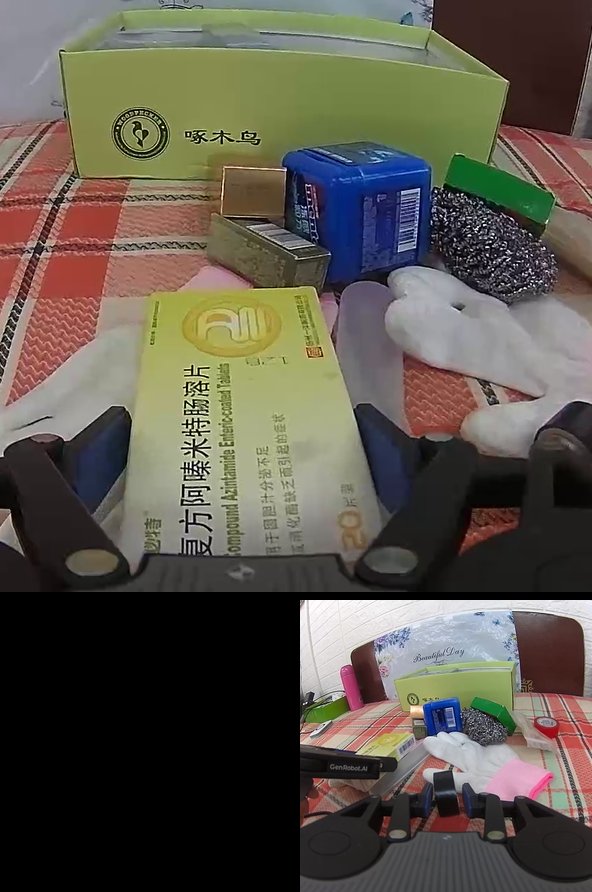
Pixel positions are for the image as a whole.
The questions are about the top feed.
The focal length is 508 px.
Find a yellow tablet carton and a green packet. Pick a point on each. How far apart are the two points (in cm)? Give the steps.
Yellow tablet carton: at (248, 417), depth ≈ 13.6 cm
Green packet: at (500, 185), depth ≈ 23.1 cm
Difference across the image ≈ 15.8 cm
Depth difference = 23.1 - 13.6 = 9.5 cm
Straight-line distance = √(difference across the image² + depth difference²) = √(15.8² + 9.5²) = 18.4 cm
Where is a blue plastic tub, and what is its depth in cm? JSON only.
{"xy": [357, 212], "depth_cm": 21.4}
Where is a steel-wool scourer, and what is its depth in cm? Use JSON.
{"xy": [493, 247], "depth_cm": 21.7}
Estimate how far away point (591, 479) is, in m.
0.073
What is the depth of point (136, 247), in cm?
26.4
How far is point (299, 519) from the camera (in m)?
0.116
